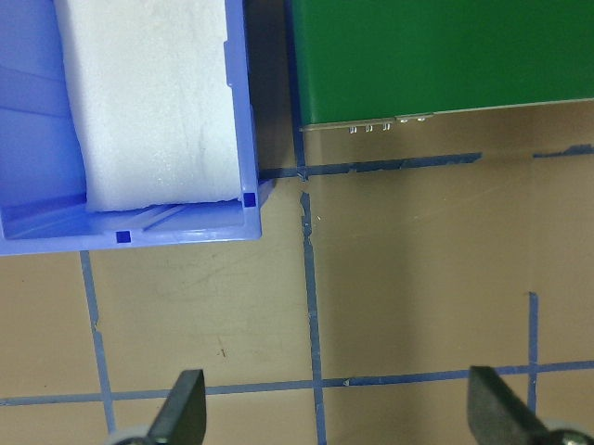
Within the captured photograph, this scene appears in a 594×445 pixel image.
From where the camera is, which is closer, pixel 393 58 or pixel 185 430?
pixel 185 430

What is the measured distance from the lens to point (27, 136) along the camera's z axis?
352mm

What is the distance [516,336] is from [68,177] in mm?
491

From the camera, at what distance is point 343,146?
441mm

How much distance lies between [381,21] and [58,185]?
31.6cm

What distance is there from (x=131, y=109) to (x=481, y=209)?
0.364 metres

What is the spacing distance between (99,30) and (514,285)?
488 mm

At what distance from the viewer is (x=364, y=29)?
35.2cm

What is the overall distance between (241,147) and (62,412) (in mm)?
408

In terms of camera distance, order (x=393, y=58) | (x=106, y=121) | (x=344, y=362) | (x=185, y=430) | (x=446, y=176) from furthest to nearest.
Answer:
(x=344, y=362)
(x=446, y=176)
(x=106, y=121)
(x=393, y=58)
(x=185, y=430)

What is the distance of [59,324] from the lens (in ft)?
1.576

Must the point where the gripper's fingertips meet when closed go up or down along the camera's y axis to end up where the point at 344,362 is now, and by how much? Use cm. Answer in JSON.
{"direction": "down", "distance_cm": 9.7}

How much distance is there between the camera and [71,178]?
0.408 m

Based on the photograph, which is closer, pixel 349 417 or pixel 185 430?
pixel 185 430

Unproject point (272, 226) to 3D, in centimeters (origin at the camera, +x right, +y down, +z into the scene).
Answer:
(-2.9, 0.3, 45.7)

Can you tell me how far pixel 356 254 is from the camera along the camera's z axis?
46.1cm

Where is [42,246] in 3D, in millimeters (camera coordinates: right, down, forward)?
(-194, 17, 324)

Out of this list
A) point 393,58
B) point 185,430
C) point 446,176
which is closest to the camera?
point 185,430

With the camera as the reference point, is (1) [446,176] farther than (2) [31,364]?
No

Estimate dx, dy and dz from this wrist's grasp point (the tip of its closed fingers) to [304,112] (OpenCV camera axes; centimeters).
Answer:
(-0.8, -15.3, 20.8)

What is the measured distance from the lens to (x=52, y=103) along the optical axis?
38.5 centimetres

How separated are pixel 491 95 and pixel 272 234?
0.801ft

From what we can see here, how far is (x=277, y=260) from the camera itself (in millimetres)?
464

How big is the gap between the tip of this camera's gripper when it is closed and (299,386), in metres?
0.352

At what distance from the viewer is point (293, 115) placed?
436mm

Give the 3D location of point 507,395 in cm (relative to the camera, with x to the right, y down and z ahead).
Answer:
(5.9, 4.9, 12.2)

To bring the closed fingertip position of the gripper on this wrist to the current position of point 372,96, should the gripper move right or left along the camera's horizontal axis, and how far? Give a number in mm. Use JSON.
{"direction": "right", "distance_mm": 49}
